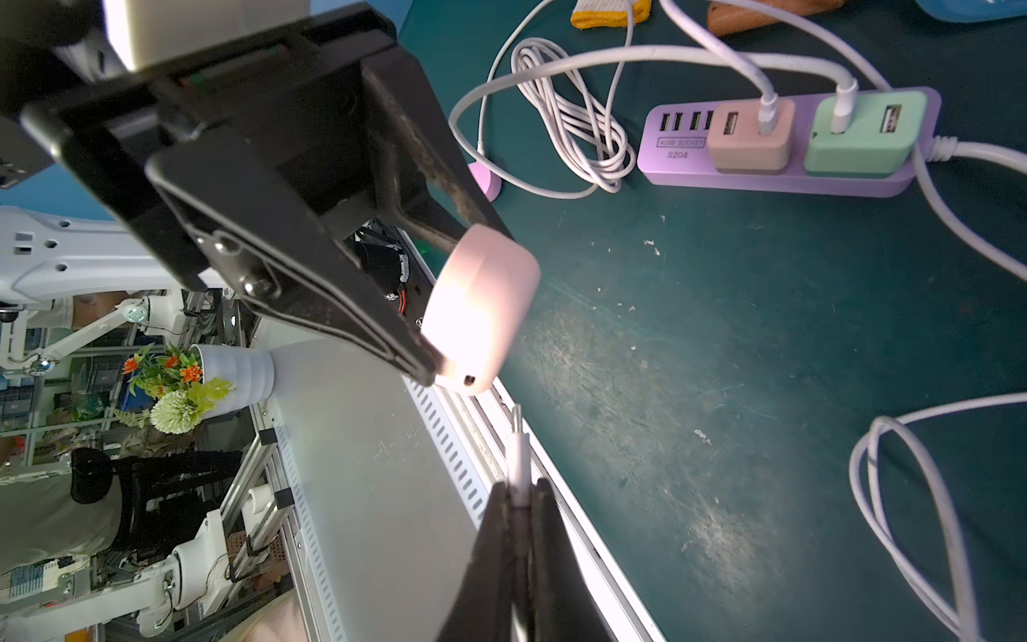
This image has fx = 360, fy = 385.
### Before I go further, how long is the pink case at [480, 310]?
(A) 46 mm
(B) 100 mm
A

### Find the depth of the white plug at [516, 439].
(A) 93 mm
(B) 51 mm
A

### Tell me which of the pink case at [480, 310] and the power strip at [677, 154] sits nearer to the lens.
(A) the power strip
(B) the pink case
B

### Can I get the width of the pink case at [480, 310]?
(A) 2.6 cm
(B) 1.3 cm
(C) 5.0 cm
A

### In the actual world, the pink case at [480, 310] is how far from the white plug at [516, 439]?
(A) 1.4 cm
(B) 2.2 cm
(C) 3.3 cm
C

